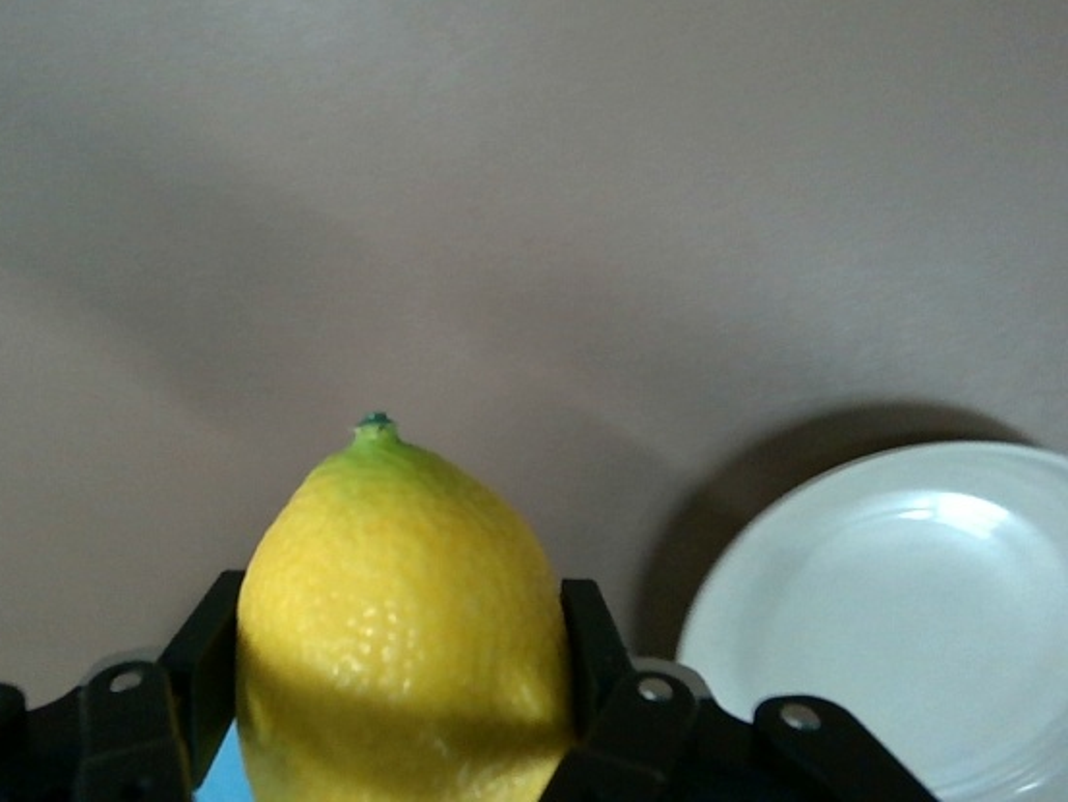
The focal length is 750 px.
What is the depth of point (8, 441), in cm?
31.3
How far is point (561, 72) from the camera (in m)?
0.266
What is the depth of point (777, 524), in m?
0.285
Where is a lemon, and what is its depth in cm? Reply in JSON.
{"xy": [404, 665], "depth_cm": 12.1}
